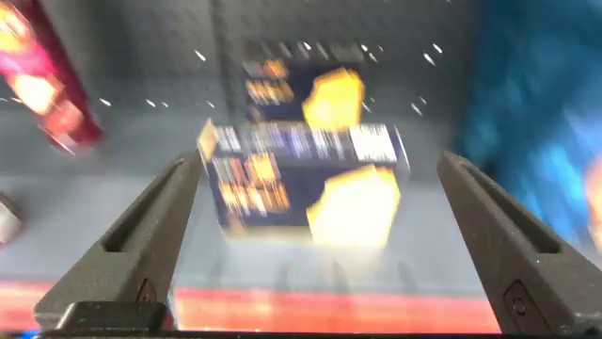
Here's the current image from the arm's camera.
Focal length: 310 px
The distance between the camera and point (516, 76) comes out to 11.7 inches.
Point (164, 77) lies at roughly 18.7 inches from the camera.
The distance between the lens and point (150, 113) is 18.7 inches.
The estimated distance from point (360, 52) to point (151, 291) is 17.2 inches.
By my estimate, point (360, 52) is 17.6 inches from the camera.
From the lens, point (532, 63) is about 10.9 inches away.
The distance from the camera to point (151, 291) is 3.1 inches.
In camera coordinates, point (80, 137) has a depth of 16.0 inches.
